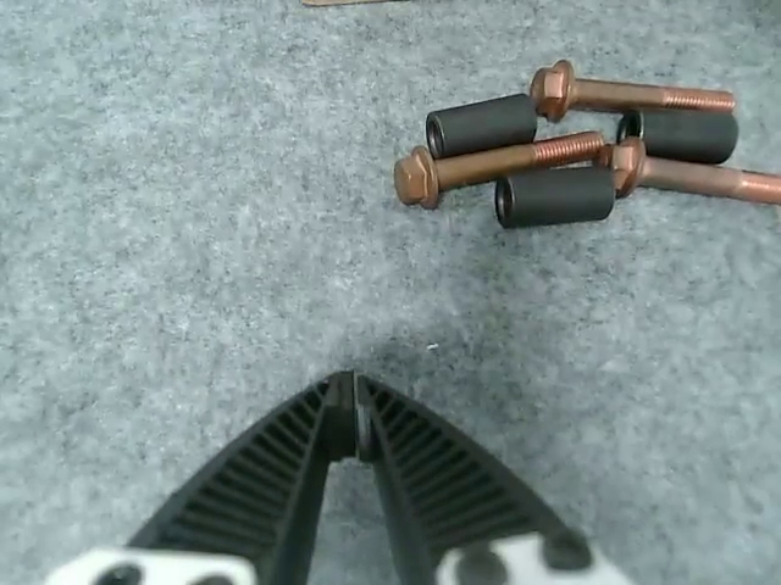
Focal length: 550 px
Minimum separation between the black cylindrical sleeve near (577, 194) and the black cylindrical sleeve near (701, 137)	20 millimetres
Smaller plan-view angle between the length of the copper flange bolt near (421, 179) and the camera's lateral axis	22°
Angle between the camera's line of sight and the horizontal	67°
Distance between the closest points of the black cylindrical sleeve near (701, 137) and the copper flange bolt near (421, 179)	9 millimetres
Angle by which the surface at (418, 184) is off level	36°
